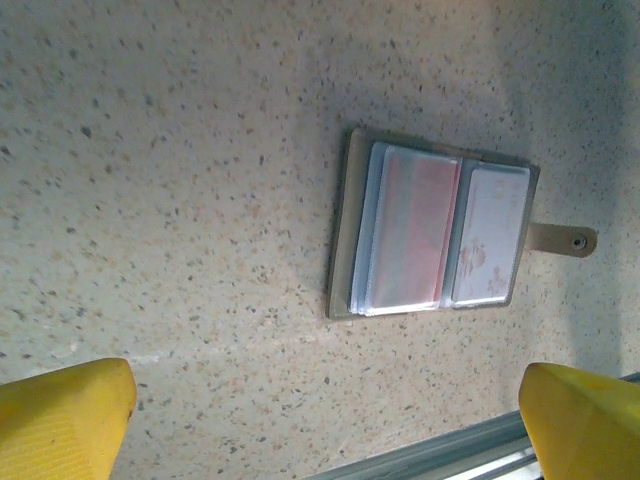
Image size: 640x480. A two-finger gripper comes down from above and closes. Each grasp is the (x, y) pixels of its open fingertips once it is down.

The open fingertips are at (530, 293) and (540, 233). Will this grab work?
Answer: No

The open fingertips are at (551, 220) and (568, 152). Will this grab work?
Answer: No

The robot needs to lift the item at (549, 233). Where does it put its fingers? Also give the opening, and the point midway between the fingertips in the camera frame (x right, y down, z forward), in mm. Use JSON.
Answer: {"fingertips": [[547, 266], [556, 206]], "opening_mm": 45, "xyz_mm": [172, -2, 287]}

